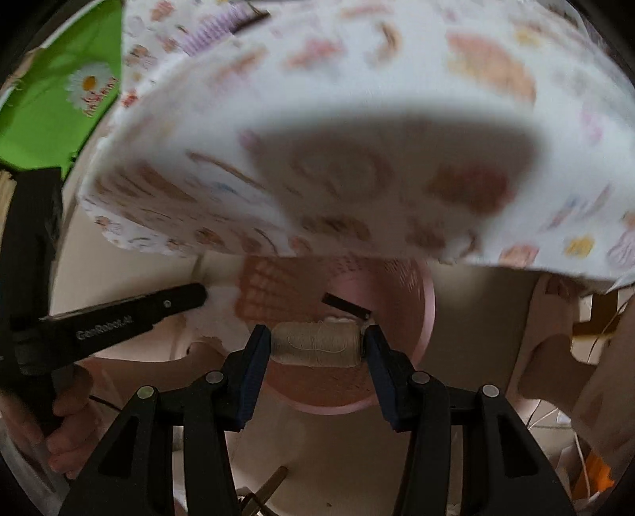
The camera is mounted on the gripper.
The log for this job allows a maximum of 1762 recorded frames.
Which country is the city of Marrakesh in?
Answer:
Morocco
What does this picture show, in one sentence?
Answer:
Black gripper jaws hold a spool of beige thread or twine over a pink basket, with a printed white cloth nearby.
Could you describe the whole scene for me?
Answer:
A black gripper holds a beige spool of thread or twine above a round pink plastic basket on a light floor. A white cloth with a colourful print fills the top of the view, and a green item with a daisy on it is at the upper left. A hand is visible at the lower left, and bare skin shows at the right edge.
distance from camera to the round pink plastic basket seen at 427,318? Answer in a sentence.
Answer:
Measured from the camera, the round pink plastic basket seen at 427,318 is 214 millimeters away.
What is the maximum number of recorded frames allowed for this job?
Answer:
1762 frames
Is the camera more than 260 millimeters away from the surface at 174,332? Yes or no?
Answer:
Yes
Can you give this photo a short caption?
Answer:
Gripper holding a spool over a pink basket
